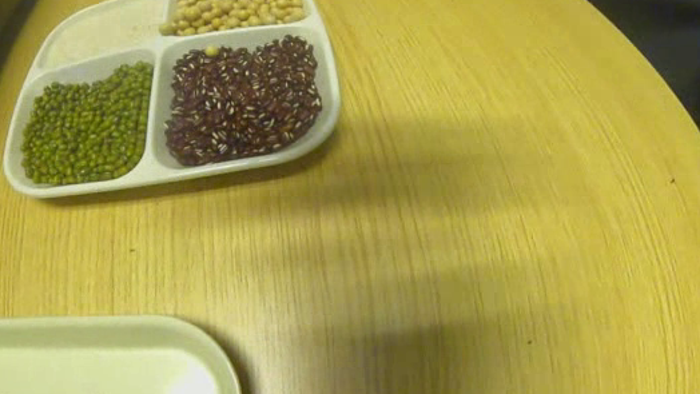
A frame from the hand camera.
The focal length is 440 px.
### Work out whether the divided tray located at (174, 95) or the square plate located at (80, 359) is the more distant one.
the divided tray

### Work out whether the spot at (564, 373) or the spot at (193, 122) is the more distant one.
the spot at (193, 122)

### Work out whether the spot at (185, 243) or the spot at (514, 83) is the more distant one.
the spot at (514, 83)

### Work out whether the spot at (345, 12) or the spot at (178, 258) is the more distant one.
the spot at (345, 12)

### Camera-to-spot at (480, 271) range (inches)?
approximately 6.0 inches

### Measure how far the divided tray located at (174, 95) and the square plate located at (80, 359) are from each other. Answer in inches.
approximately 5.2 inches

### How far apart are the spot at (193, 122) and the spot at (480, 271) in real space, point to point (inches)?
approximately 5.1 inches

